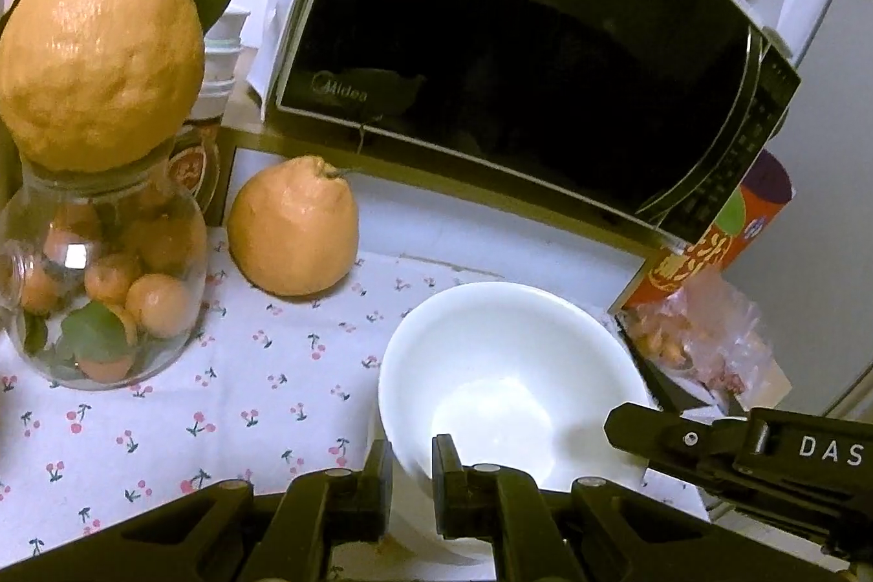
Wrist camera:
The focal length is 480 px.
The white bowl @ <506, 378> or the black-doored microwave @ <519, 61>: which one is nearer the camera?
That's the white bowl.
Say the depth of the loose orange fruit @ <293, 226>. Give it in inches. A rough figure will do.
I'd estimate 11 inches.
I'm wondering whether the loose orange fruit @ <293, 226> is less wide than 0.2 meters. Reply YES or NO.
YES
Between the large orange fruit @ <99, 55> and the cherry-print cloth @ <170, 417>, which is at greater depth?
The cherry-print cloth is further away.
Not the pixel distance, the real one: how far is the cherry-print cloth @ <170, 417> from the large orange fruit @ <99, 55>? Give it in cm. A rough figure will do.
Close to 18 centimeters.
